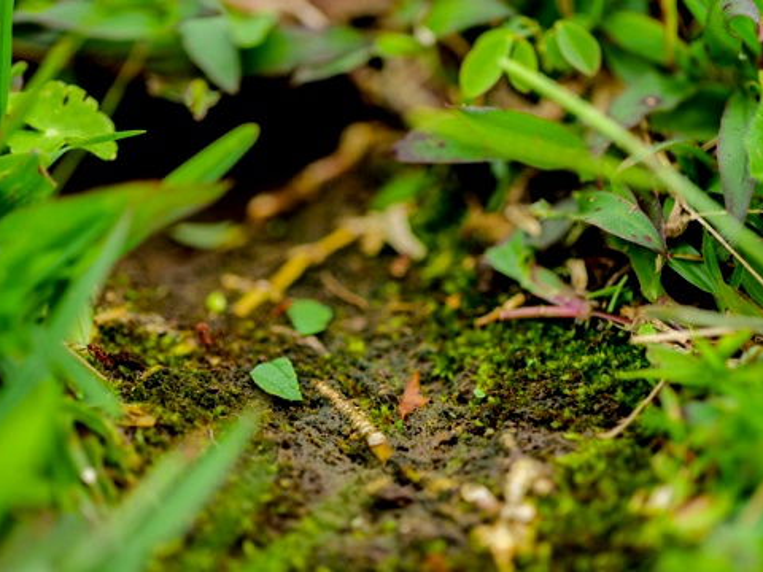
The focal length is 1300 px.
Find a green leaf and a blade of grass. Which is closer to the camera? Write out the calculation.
Green leaf: pixel (506, 143), depth ≈ 21.4 cm
Blade of grass: pixel (666, 177), depth ≈ 19.1 cm
Compare the depths: 19.1 < 21.4
Closer to the camera: blade of grass
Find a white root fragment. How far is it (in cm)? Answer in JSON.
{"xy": [358, 421], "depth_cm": 20.1}
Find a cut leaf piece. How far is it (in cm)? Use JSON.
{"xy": [736, 154], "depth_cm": 20.5}
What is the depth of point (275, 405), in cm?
20.3
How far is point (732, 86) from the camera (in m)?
0.22
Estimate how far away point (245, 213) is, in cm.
27.6
